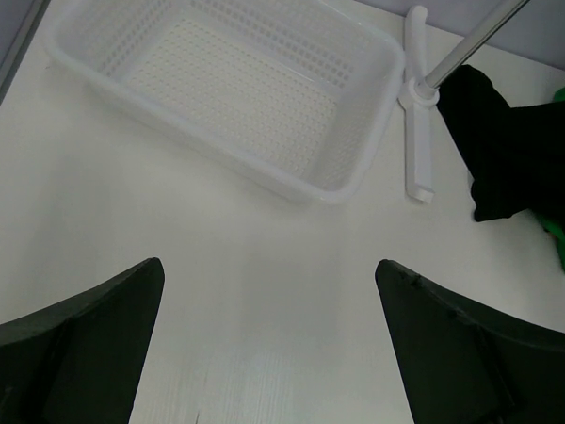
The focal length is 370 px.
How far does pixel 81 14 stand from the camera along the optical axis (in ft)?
1.224

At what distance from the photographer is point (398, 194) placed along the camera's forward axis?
0.518m

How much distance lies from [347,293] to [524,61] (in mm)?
602

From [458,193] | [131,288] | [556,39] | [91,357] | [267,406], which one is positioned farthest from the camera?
[556,39]

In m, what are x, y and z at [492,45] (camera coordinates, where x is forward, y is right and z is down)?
(0.700, 0.397, -0.315)

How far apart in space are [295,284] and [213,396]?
0.148 m

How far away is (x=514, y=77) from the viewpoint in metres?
0.682

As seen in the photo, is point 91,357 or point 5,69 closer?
point 91,357

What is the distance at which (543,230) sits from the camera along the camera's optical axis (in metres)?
0.569

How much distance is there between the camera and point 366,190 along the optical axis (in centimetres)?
50.6

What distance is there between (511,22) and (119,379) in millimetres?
808

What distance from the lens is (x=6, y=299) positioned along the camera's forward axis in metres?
0.349

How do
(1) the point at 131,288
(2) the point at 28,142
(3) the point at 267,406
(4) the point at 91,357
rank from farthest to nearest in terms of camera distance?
(2) the point at 28,142, (3) the point at 267,406, (1) the point at 131,288, (4) the point at 91,357

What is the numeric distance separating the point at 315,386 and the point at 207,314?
0.468 ft

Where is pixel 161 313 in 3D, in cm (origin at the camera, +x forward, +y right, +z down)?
(38.2, -12.8, 10.7)

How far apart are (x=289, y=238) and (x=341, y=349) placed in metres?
0.141

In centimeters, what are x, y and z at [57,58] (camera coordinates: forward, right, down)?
(34.4, -21.3, -14.5)

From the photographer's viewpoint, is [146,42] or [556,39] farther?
[556,39]

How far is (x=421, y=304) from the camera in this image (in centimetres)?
10.6

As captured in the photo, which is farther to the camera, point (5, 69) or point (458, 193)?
point (458, 193)

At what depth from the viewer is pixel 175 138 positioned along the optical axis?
17.47 inches

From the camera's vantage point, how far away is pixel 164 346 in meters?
0.372

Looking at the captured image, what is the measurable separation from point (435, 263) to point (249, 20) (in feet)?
1.371
